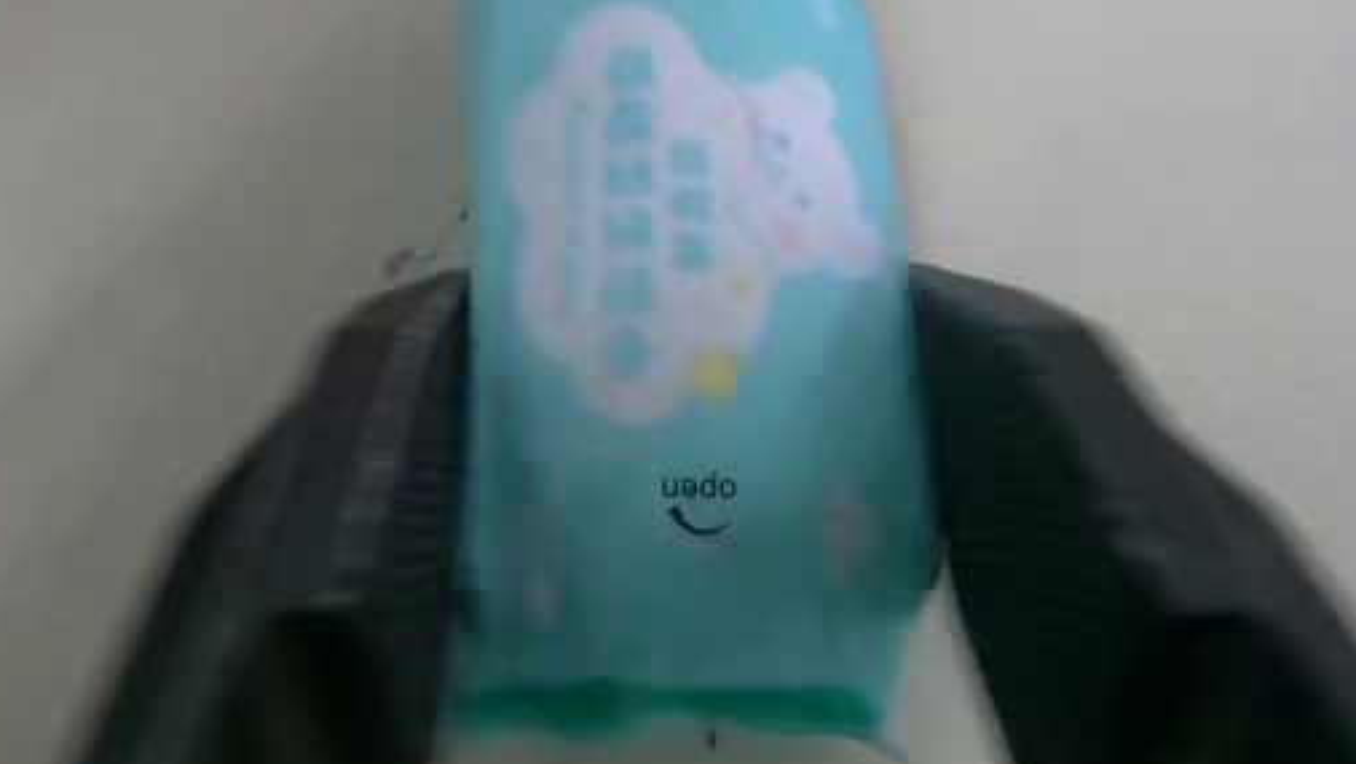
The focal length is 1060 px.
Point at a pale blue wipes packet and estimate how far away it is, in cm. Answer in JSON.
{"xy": [700, 516], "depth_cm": 8.3}
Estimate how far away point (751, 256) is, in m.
0.090
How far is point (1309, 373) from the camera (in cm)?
10.8
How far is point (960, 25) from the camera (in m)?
0.128
